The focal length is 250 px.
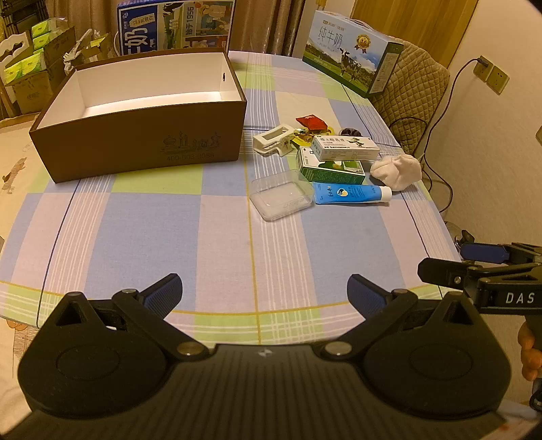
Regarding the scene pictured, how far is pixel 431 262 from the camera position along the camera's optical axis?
0.548 ft

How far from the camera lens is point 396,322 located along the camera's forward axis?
0.230ft

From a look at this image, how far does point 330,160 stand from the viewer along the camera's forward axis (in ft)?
1.346

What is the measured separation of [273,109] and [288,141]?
0.448 ft

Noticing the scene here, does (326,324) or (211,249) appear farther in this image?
(211,249)

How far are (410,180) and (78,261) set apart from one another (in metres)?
0.563

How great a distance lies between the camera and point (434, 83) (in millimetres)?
761

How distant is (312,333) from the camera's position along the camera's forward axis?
0.896ft

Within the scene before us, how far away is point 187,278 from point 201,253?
0.039m

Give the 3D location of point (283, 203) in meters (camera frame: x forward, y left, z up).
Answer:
(0.380, -0.028, 0.016)

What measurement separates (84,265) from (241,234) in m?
0.221

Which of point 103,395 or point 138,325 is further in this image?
point 138,325

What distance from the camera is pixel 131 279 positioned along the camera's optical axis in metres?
0.272

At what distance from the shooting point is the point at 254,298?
0.288 meters

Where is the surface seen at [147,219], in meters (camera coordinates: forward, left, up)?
(0.324, 0.163, -0.007)

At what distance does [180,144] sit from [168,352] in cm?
34.6

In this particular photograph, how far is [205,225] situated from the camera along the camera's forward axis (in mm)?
335

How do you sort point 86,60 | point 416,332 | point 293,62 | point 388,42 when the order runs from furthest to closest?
point 86,60 > point 293,62 > point 388,42 > point 416,332

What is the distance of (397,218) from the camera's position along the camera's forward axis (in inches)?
15.85

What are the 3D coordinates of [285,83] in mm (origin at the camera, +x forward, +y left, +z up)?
(623, -56, 358)

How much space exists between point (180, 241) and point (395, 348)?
298 millimetres

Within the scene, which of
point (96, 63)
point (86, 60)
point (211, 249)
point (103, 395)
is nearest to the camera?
point (103, 395)

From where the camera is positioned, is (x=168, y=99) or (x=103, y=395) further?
(x=168, y=99)
